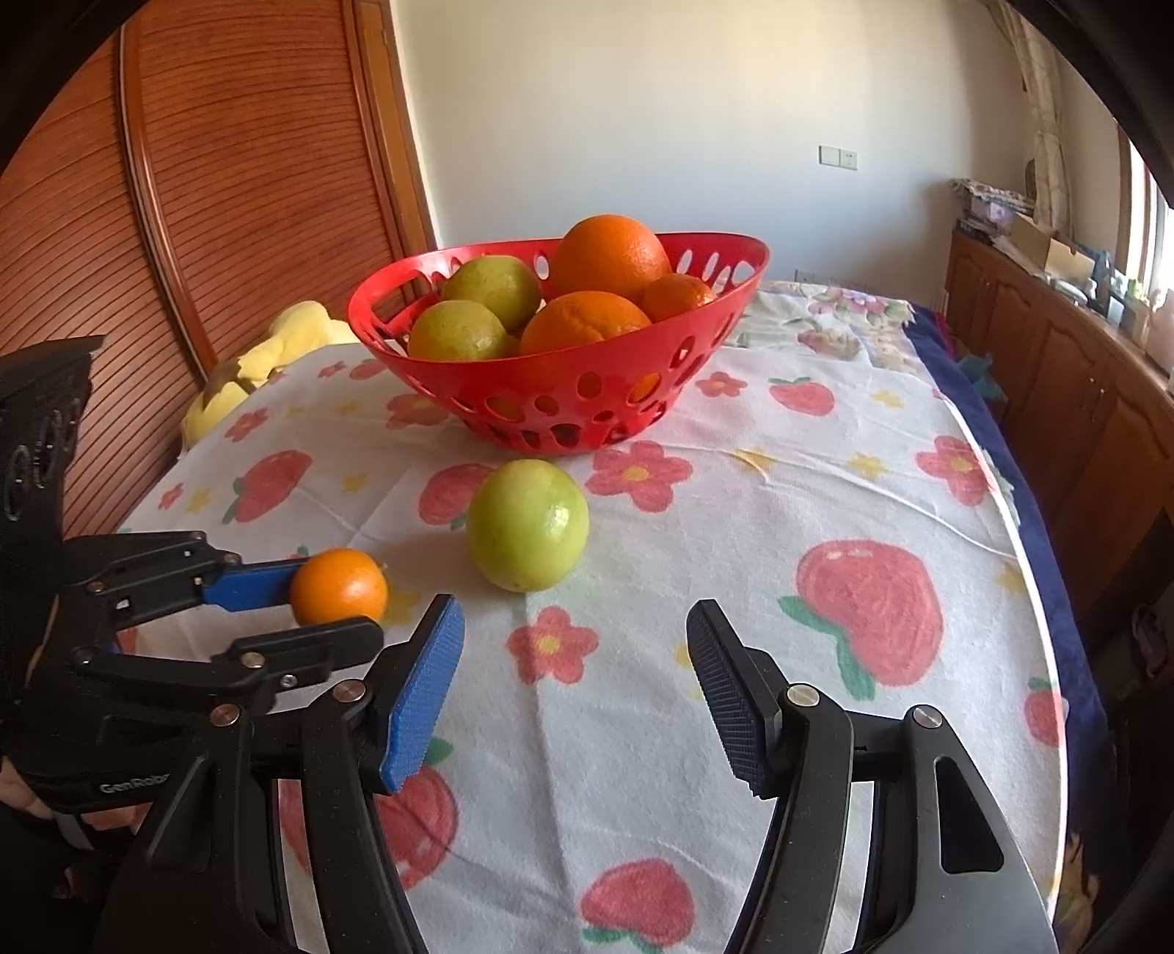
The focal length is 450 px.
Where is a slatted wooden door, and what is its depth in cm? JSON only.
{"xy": [243, 184], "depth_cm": 59.8}
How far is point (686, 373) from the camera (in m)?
0.209
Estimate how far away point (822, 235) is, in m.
1.538
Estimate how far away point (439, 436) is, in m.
0.291
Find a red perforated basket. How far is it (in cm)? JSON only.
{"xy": [588, 412], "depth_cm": 20.4}
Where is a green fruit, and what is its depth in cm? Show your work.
Location: (529, 523)
Edge pixels: (527, 459), (527, 593)
Span in pixels = 593 - 459 = 134 px
Physical span ≈ 5.3 cm
Depth = focal length · physical span / span in pixels = 450 · 5.3 / 134 = 17.8 cm
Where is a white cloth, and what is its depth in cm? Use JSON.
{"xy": [771, 529], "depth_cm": 20.1}
